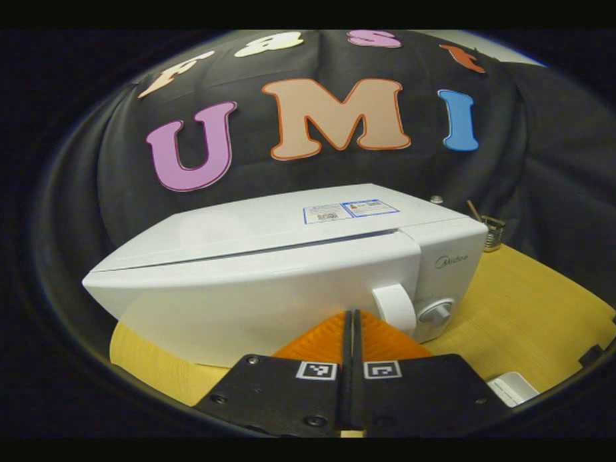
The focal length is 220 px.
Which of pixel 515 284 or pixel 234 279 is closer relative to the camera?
pixel 234 279

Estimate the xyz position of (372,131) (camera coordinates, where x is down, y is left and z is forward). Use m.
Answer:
(-0.285, -0.147, 0.459)

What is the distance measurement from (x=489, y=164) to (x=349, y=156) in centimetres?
48.6

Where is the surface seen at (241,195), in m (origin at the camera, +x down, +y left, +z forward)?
(-0.102, 0.176, 0.527)

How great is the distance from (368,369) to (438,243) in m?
0.107

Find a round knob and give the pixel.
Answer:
[436,311]

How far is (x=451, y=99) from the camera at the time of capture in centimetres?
40.6

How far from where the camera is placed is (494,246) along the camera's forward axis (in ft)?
1.331

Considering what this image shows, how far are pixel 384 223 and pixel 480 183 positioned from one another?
0.624 metres

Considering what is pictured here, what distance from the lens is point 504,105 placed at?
0.366 m

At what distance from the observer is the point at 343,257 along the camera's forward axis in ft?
0.397

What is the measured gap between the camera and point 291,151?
19.06 inches

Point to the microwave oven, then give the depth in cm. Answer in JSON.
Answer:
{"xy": [271, 274], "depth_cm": 11.9}

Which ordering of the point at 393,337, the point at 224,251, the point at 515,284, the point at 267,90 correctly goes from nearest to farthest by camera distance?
the point at 393,337, the point at 224,251, the point at 515,284, the point at 267,90

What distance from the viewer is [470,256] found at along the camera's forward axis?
13.8cm

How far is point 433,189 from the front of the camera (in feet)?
1.748

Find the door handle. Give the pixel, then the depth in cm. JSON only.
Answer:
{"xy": [395, 307], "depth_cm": 11.7}

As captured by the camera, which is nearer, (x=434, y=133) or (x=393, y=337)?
(x=393, y=337)

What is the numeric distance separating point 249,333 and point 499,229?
597 mm

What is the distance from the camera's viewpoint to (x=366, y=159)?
0.497m
